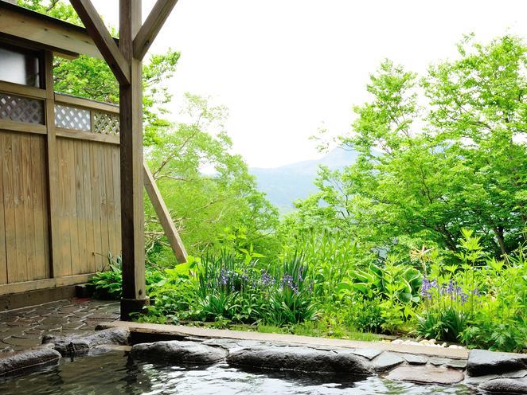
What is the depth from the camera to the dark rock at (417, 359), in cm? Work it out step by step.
Edges: (403, 358), (428, 361)
Real size across the line of sight: about 18.5 cm
Size in the image = sqrt((428 - 403)^2 + (361 - 358)^2) = 25 px
Focal length: about 580 px
Distance = focal length * real size / size in the image = 580 * 18.5 / 25 = 429.2 cm
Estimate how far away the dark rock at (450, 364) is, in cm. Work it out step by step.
Edges: (429, 361), (466, 364)
Real size across the line of sight: about 27.1 cm
Size in the image = sqrt((466 - 429)^2 + (364 - 361)^2) = 37 px
Distance = focal length * real size / size in the image = 580 * 27.1 / 37 = 424.8 cm
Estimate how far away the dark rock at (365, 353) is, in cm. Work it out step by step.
Edges: (352, 353), (382, 350)
Real size across the line of sight: about 23.8 cm
Size in the image = sqrt((382 - 352)^2 + (353 - 350)^2) = 30 px
Distance = focal length * real size / size in the image = 580 * 23.8 / 30 = 460.1 cm
